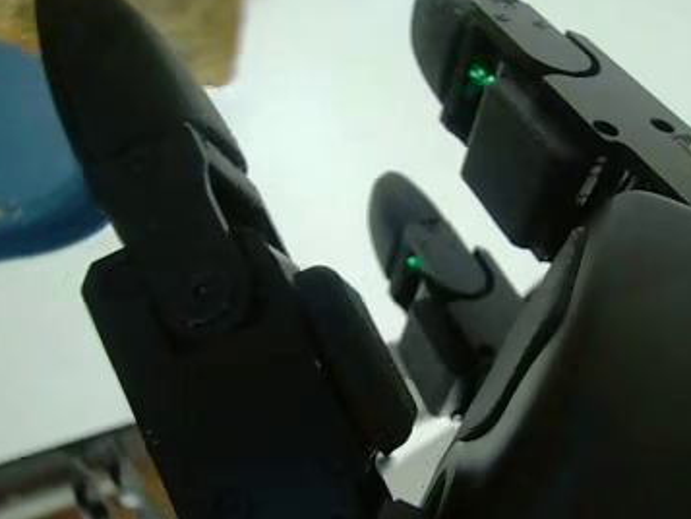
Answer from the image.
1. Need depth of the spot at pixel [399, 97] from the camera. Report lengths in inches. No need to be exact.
10 inches
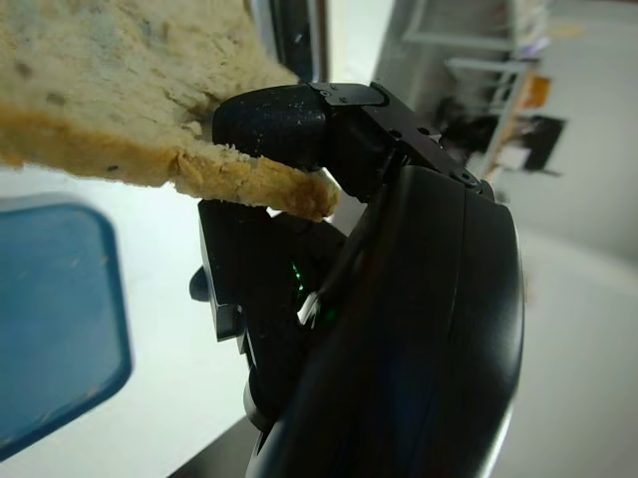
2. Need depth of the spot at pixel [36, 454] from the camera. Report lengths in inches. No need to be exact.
12 inches
